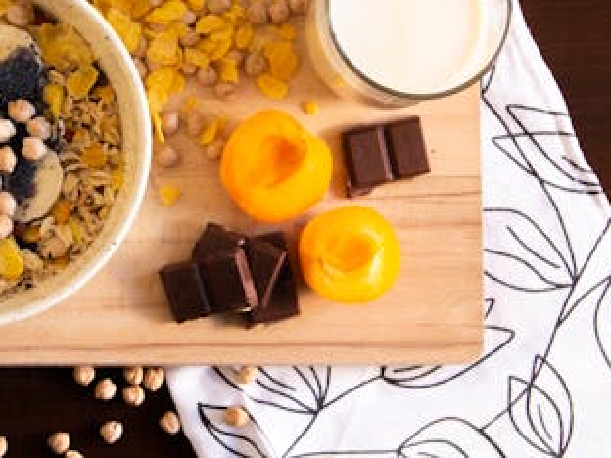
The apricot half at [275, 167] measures 1.8 inches across.
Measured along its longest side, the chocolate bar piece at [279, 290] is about 1.5 inches.
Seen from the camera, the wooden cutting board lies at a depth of 29.5 inches.
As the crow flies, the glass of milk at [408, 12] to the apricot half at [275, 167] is 3.4 inches.
